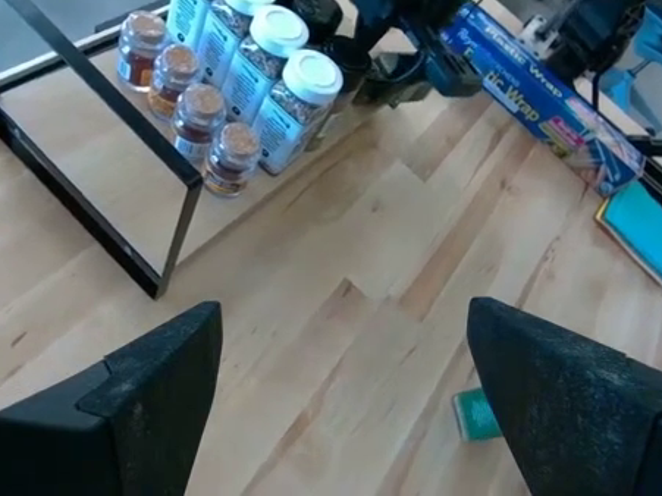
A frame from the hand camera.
Straight-line distance, gripper fingertips to the black-topped jar @ (317, 9)? Use a full sentence.
Answer: The gap from the gripper tips to the black-topped jar @ (317, 9) is around 13.7 inches.
